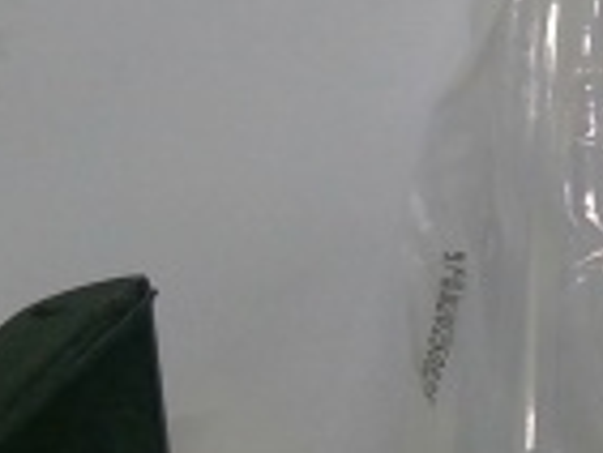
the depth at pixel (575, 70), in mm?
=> approx. 240 millimetres
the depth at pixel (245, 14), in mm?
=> approx. 266 millimetres
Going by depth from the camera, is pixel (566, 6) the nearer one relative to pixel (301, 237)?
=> no
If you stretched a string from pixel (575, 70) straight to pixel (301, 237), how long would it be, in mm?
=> approx. 89 millimetres
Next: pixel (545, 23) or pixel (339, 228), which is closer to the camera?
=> pixel (339, 228)
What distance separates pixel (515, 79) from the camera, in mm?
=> approx. 240 millimetres
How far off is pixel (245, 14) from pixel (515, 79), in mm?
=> approx. 78 millimetres
